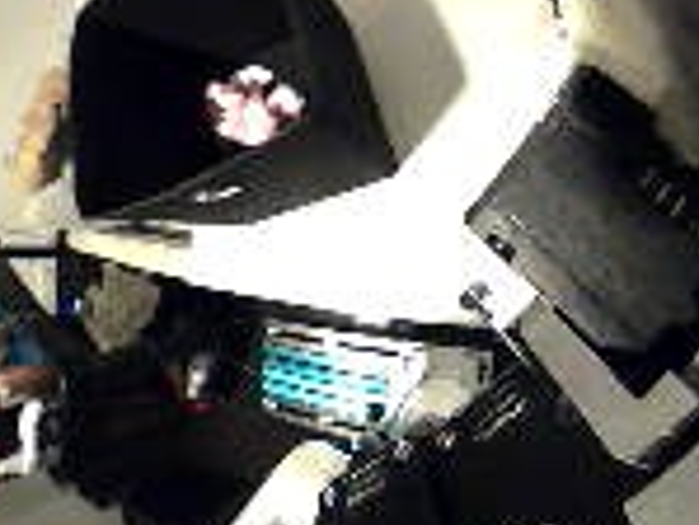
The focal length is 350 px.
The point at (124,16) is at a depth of 328 mm.
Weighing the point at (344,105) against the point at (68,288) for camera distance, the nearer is the point at (344,105).
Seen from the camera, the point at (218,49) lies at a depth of 464 mm.
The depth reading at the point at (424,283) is 470 mm.
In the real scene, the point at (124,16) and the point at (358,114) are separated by 344 mm, point to point.
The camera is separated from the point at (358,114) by 316 mm.
